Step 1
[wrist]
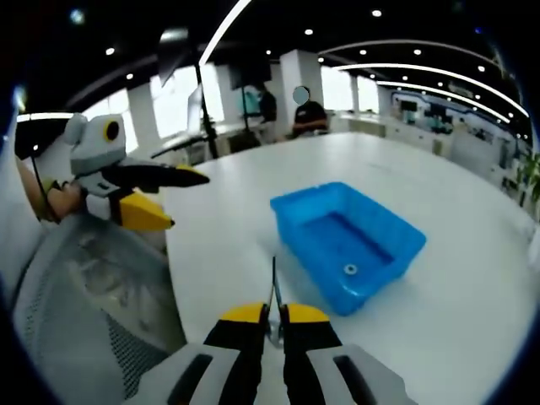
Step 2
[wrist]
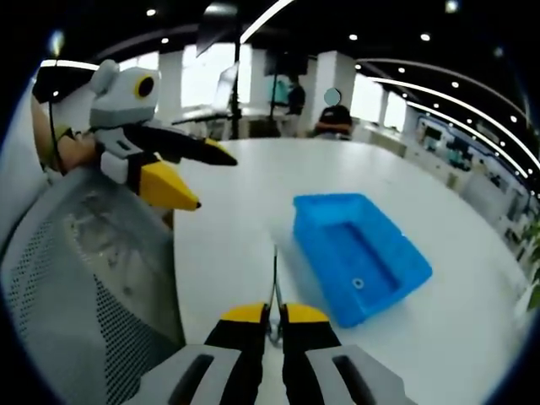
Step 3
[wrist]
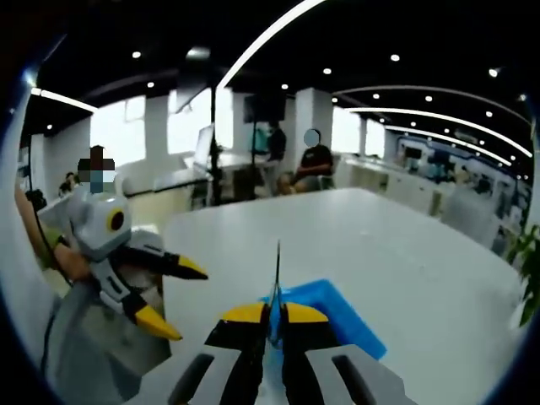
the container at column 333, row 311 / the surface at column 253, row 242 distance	29 cm
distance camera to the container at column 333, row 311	26 cm
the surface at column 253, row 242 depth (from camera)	49 cm
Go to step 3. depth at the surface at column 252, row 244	48 cm
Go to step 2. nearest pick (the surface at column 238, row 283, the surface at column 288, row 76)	The surface at column 238, row 283
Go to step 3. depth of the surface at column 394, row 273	35 cm
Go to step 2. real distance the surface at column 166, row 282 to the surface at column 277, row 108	231 cm
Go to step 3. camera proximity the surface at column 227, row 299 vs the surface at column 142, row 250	The surface at column 142, row 250
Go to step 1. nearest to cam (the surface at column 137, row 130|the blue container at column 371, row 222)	The blue container at column 371, row 222
